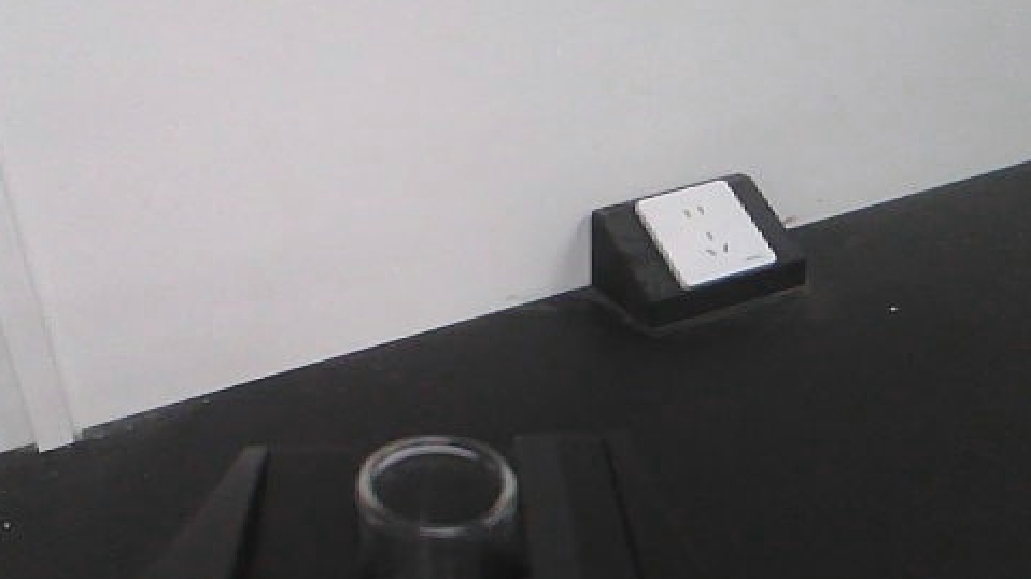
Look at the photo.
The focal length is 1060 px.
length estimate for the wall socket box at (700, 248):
15.6 centimeters.
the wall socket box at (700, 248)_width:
10.3 centimeters.
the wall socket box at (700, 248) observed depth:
82.7 centimeters.
